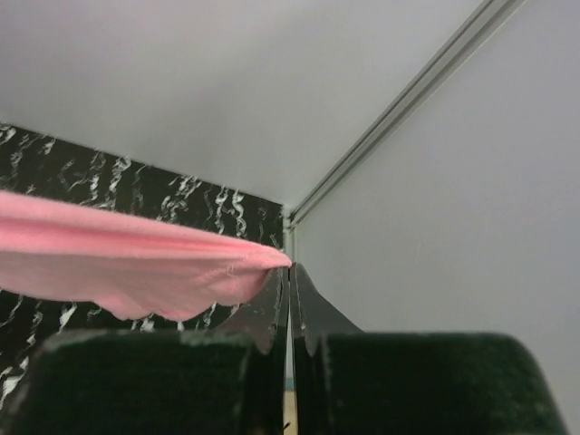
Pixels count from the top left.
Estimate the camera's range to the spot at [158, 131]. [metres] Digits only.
0.695
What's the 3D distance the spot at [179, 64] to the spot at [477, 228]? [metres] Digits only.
0.509
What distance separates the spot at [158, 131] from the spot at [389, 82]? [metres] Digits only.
0.443
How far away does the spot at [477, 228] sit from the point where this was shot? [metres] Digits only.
0.444
